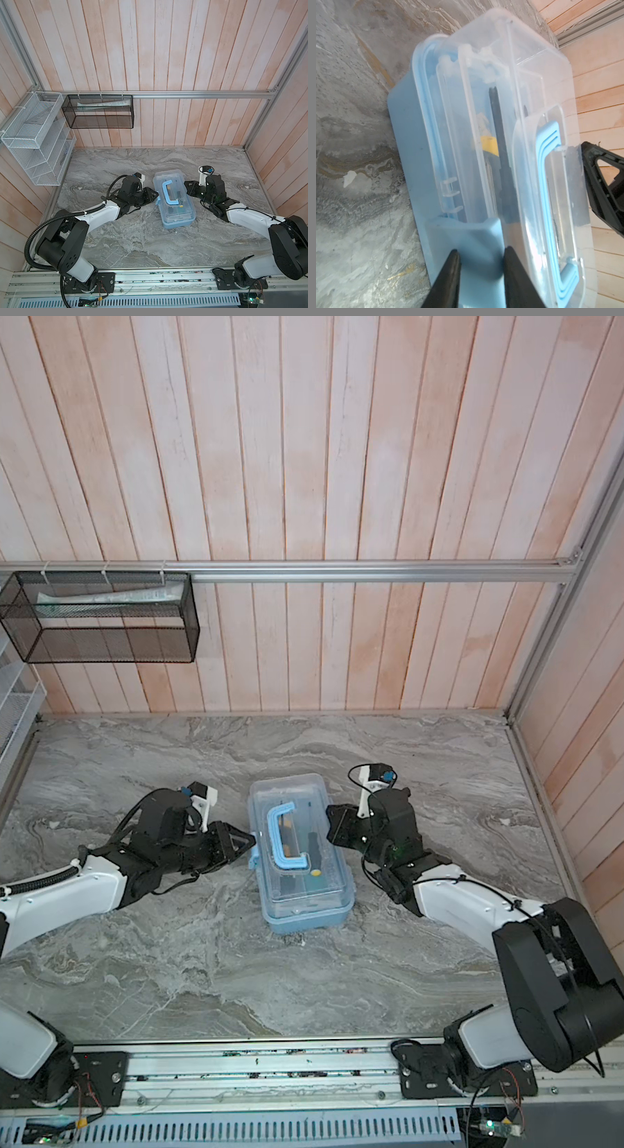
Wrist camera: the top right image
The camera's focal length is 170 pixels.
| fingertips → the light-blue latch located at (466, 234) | 17mm |
